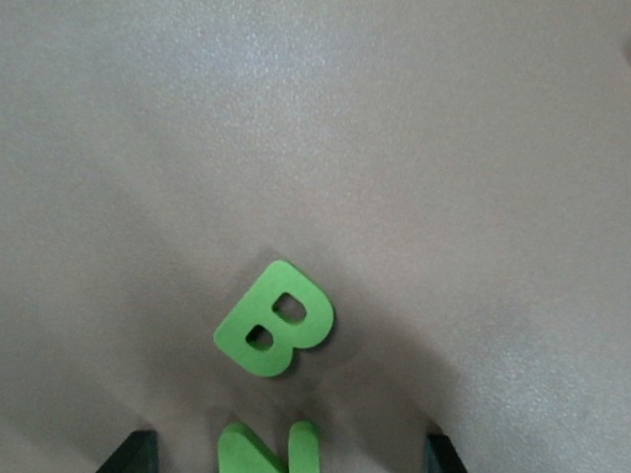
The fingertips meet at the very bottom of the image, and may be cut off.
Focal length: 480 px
Current distance from fingertips to the green letter @ 251,467?
2.9 cm
